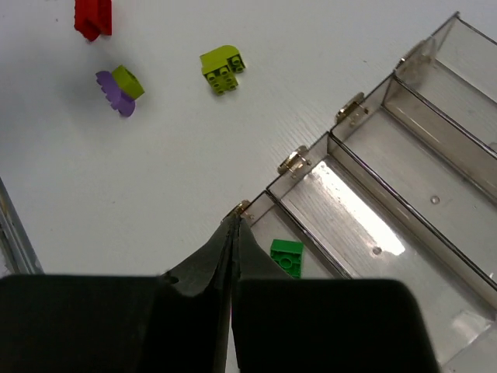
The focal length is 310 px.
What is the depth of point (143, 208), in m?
0.39
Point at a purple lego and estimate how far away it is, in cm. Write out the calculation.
Pixel: (121, 102)
Edge pixels: (97, 73), (130, 113)
Size in the image = √((130 − 97)² + (113 − 73)²) = 52 px
Real size ≈ 6.9 cm
Depth = focal length × real size / size in the image = 310 × 6.9 / 52 = 41.1 cm
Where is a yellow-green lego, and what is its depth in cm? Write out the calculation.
Pixel: (223, 61)
Edge pixels: (215, 49), (232, 90)
Size in the image = √((232 − 215)² + (90 − 49)²) = 44 px
Real size ≈ 5.1 cm
Depth = focal length × real size / size in the image = 310 × 5.1 / 44 = 35.9 cm
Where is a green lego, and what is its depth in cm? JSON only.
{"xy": [126, 81], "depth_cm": 39.2}
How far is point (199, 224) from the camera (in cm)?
36.3
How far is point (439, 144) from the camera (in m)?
0.30
